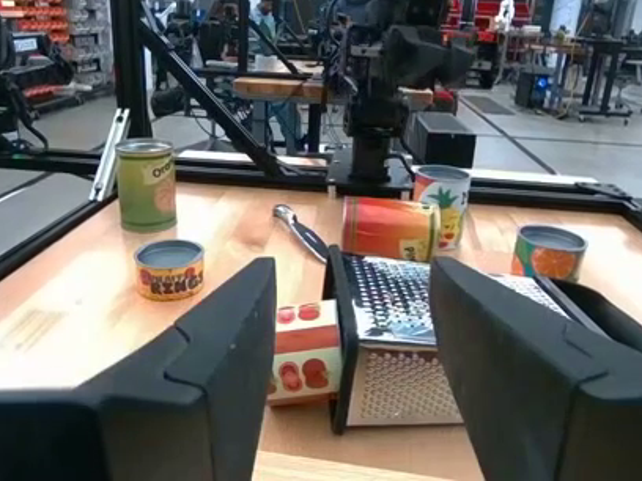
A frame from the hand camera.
Query: how far in front of the tool tip is the red can seen at column 387, row 228, along the approach
Answer in cm. Tell me briefly.
Result: 38.7 cm along the approach axis.
Query: Looking at this frame, how far are the fingertips from the grater seen at column 402, row 332 (cm)? Tell me briefly.
Result: Approximately 21.6 cm.
Query: In the photo, does the red can seen at column 387, row 228 appear to the left of the hand? Answer yes or no.
Result: No
